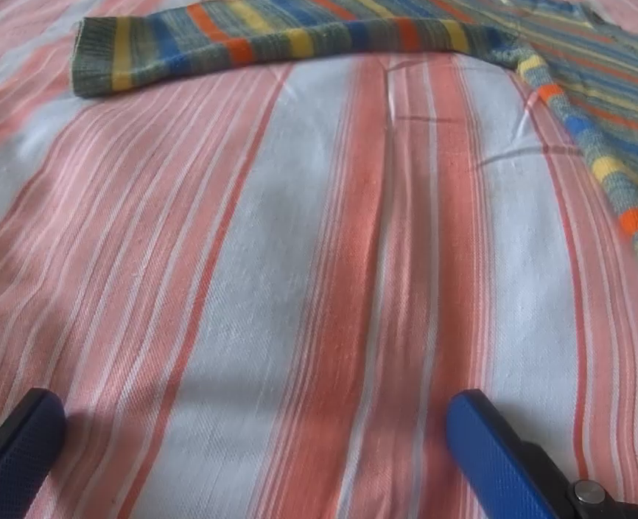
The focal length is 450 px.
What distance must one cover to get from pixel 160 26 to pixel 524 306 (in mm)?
222

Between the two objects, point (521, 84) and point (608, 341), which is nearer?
point (608, 341)

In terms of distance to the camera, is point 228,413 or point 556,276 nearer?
point 228,413

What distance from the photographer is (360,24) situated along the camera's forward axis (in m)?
0.20

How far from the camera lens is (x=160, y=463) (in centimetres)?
8.2

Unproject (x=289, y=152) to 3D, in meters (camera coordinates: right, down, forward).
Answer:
(-0.010, -0.036, 0.149)

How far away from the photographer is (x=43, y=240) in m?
0.12

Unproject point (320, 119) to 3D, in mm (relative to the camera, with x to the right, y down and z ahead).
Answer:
(1, -53, 164)

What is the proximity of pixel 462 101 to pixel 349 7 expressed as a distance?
0.10 meters

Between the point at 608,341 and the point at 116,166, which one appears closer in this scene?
the point at 608,341

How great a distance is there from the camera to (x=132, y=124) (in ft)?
0.51

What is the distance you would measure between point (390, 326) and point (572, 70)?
202 millimetres

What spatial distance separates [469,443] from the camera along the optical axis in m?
0.08

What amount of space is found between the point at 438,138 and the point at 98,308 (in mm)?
131

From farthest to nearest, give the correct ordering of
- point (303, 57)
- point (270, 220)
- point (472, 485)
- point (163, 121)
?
1. point (303, 57)
2. point (163, 121)
3. point (270, 220)
4. point (472, 485)

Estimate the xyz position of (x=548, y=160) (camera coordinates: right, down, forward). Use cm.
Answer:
(9.1, -3.8, 15.8)

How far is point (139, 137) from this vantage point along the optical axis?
0.15 metres

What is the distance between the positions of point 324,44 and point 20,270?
16.5 cm

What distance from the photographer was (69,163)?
139mm

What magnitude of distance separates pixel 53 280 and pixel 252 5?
0.21 metres

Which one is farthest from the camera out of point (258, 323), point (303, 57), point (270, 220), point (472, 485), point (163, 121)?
point (303, 57)

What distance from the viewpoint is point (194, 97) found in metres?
0.17

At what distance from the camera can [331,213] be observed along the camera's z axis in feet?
0.42
